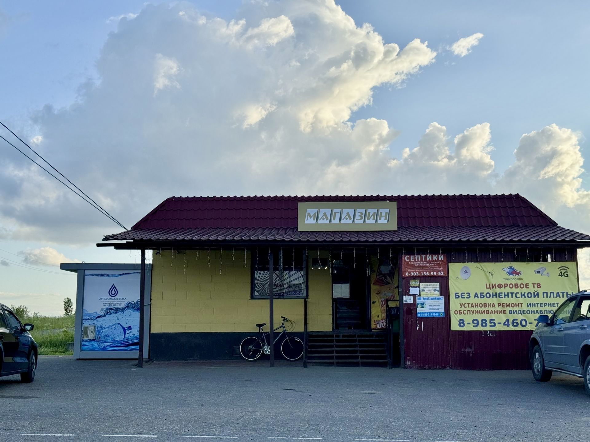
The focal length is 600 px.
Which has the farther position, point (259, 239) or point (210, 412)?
point (259, 239)

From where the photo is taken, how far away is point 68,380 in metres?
12.1

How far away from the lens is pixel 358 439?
21.8 feet

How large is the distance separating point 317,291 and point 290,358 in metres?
1.96

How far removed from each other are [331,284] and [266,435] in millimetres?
10112

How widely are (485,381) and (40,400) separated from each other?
8.26 m

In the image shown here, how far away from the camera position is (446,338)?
14406 mm

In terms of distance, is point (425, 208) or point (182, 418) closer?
point (182, 418)

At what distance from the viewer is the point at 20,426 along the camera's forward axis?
7.20 m

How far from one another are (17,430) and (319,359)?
9.48 metres

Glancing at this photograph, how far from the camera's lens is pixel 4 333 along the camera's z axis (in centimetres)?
1053

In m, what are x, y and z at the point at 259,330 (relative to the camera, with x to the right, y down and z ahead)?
(-0.95, 2.97, 16.33)

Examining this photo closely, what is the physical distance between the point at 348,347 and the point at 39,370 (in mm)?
7653

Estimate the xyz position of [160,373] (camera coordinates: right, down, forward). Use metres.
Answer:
(-2.96, 3.37, 13.35)

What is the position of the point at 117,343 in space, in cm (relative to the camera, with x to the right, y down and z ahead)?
(-498, 342, 1692)

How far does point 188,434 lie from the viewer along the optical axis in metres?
6.82

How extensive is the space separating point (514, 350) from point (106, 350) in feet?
35.5

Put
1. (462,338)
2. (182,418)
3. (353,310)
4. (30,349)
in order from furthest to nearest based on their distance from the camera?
(353,310)
(462,338)
(30,349)
(182,418)

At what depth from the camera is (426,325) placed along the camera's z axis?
47.4 ft

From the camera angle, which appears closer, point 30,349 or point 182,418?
point 182,418

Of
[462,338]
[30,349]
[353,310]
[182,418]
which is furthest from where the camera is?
[353,310]

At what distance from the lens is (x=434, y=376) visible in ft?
43.0

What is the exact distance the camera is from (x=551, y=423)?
7.72 meters
